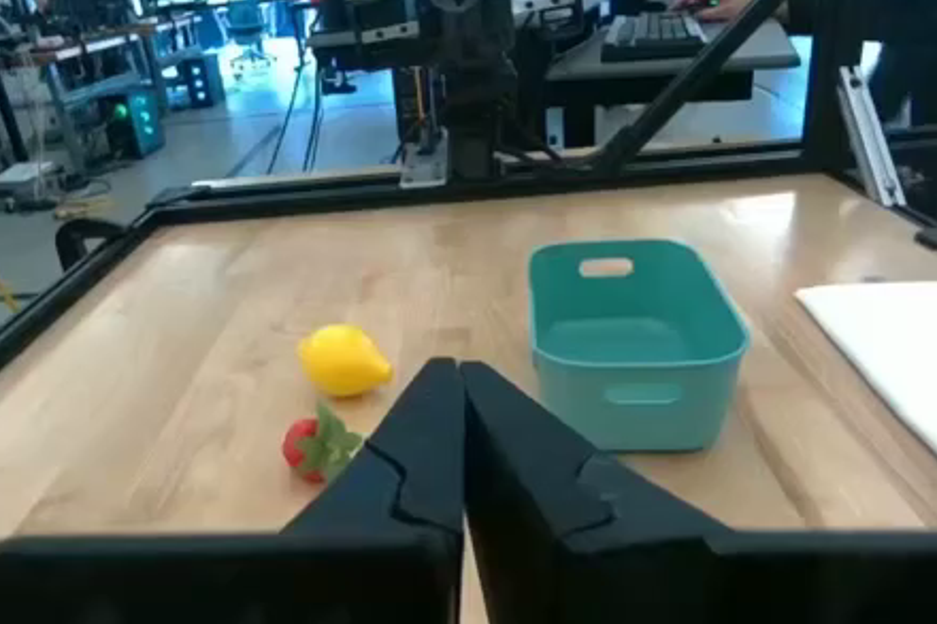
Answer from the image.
Where does the teal tupperware tub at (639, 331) sit laterally compared with the fingertips? Use a full sentence. The TCP must translate sideways to align with the teal tupperware tub, by 14.5 centimetres right.
What's the distance from my viewpoint to the lemon? Use a full sentence. Looking through the camera, the lemon is about 41.0 centimetres away.
How far in front of the end effector tip, along its axis, is the teal tupperware tub? Use a full sentence. For the fingertips to be even with the teal tupperware tub, the arm must advance 31.5 centimetres.
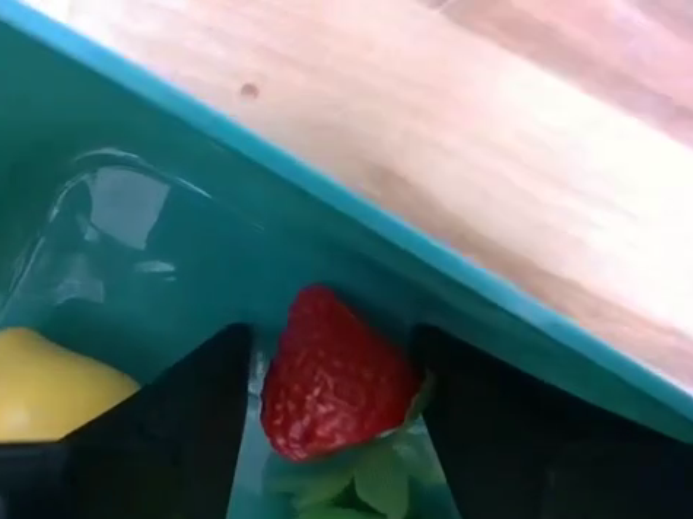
Where does the yellow lemon sit laterally compared with the fingertips? Use a full sentence. The TCP must translate sideways to align with the yellow lemon, by 5.5 centimetres left.
What's the distance from my viewpoint to the yellow lemon? Use a full sentence. Looking through the camera, the yellow lemon is about 8.4 centimetres away.
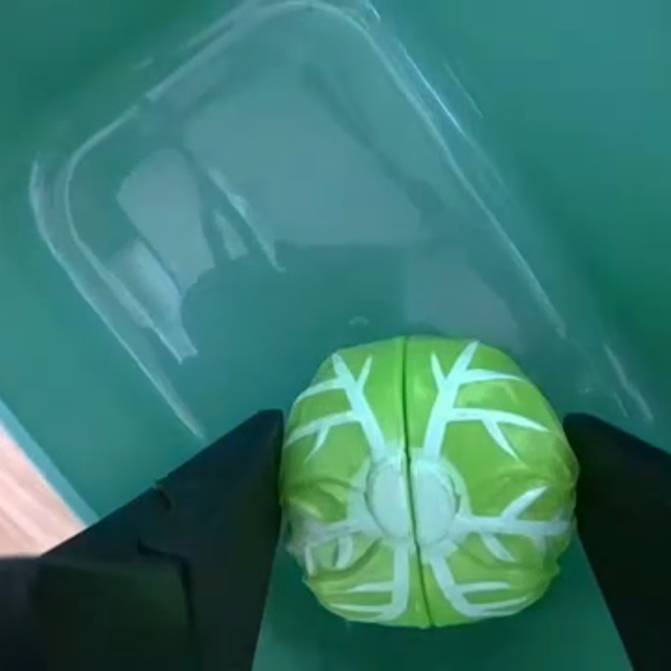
Where does the light green round produce sit laterally compared with the fingertips? Use a full sentence. The TCP must translate sideways to align with the light green round produce, by 0.3 centimetres left.
What's the distance from my viewpoint to the light green round produce? Use a full sentence. Looking through the camera, the light green round produce is about 8.8 centimetres away.
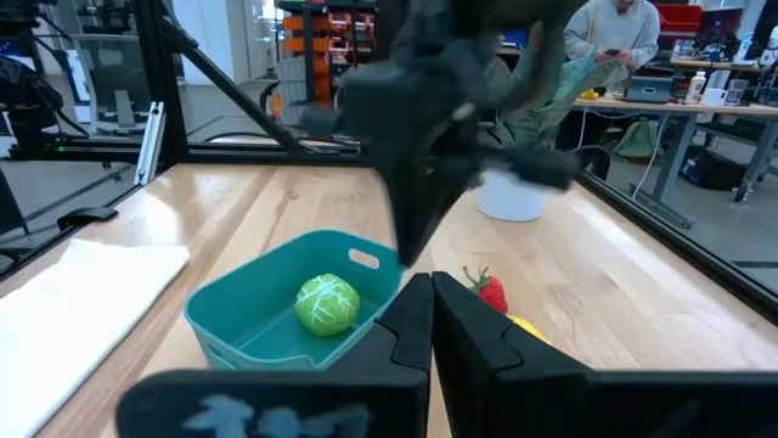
Where does the strawberry sit laterally compared with the fingertips? Use a full sentence. The TCP must translate sideways to align with the strawberry, by 8.2 centimetres right.
What's the distance from my viewpoint to the strawberry? Use a full sentence. Looking through the camera, the strawberry is about 36.7 centimetres away.
